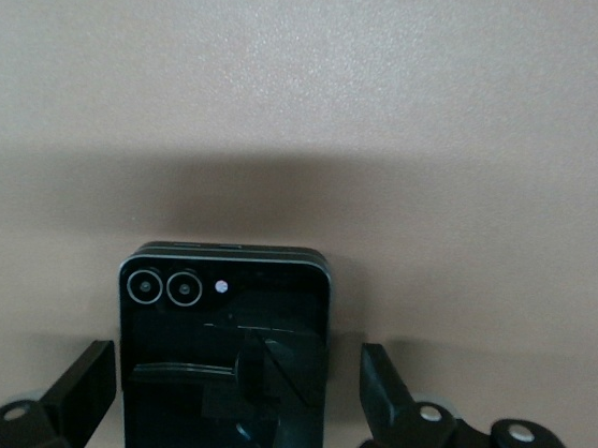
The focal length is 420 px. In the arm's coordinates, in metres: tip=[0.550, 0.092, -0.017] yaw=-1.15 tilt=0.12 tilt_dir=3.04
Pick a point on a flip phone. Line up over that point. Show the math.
Flip phone: at (223, 346)
Where the gripper would land: (239, 352)
Gap right in the image ≈ -0.002 m
Gap up in the image ≈ 0.016 m
Image right, in the arm's axes = (cos(yaw), sin(yaw)) = (cos(-1.15), sin(-1.15)) = (0.408, -0.913)
Image up, in the arm's axes = (-sin(yaw), cos(yaw)) = (0.913, 0.408)
Move = gap right × image right + gap up × image up = -0.002 × (0.408, -0.913) + 0.016 × (0.913, 0.408) = (0.014, 0.008) m
Goal = tip + move = (0.550, 0.092) + (0.014, 0.008) = (0.564, 0.100) m
Distance to move = √(0.014² + 0.008²) = 0.016 m
Already lined up (within 0.02 m)? 0.016 < 0.02, so yes
